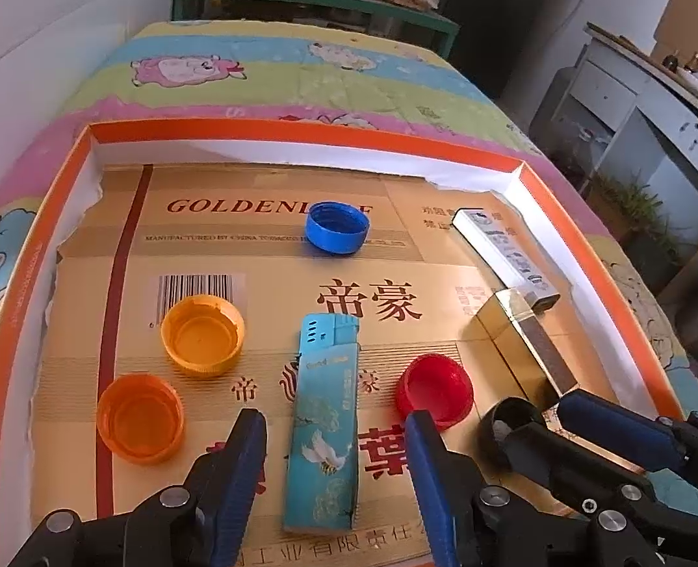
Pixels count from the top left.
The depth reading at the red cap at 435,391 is 155 mm.
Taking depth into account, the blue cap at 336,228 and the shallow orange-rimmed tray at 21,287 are 147 mm apart.
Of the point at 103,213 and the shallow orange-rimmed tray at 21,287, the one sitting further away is the point at 103,213.
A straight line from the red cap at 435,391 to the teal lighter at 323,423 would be 52 mm long.
